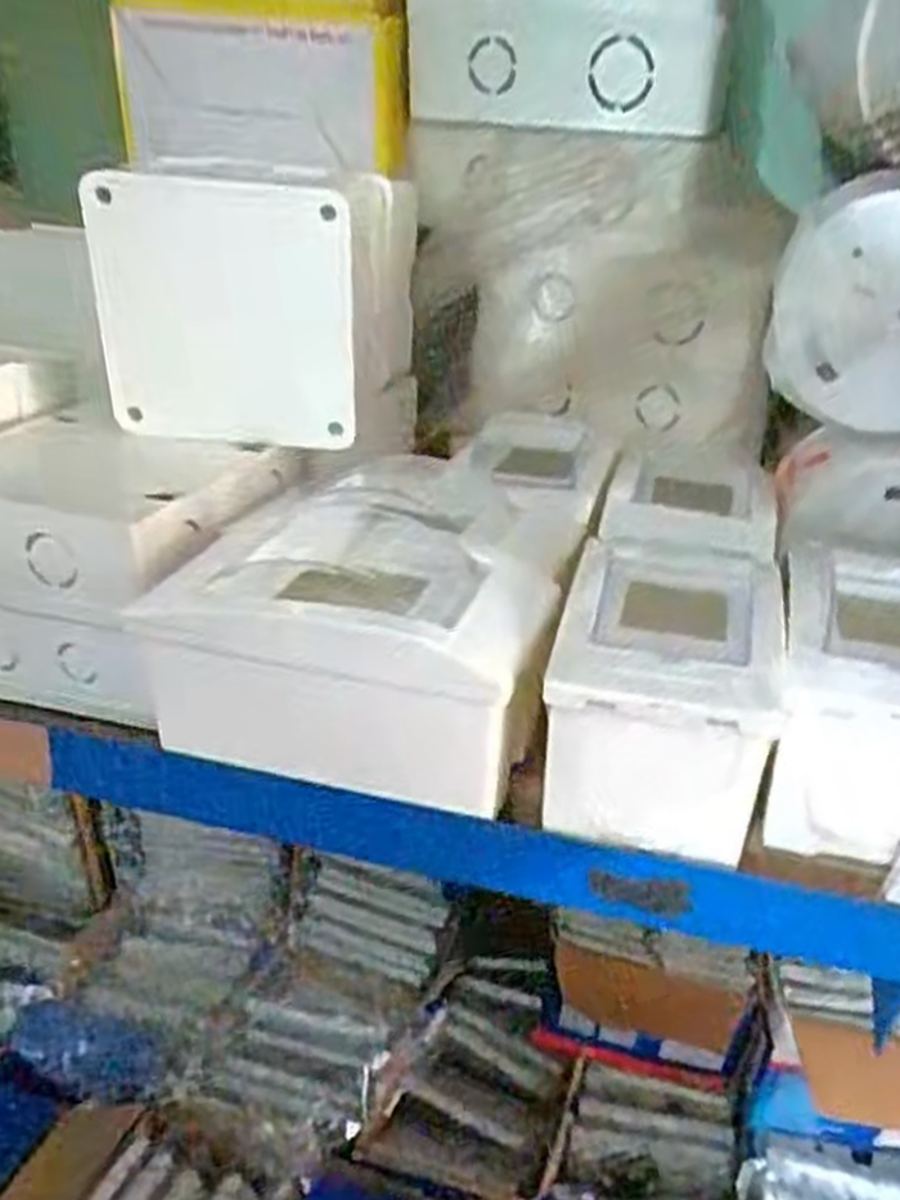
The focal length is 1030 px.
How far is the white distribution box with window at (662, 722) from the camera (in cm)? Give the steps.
Edges: (662, 548), (662, 855)
Actual size ~ 10.6 cm
Size in the image = 855 - 548 = 307 px
Distance = focal length * actual size / size in the image = 1030 * 10.6 / 307 = 35.6 cm
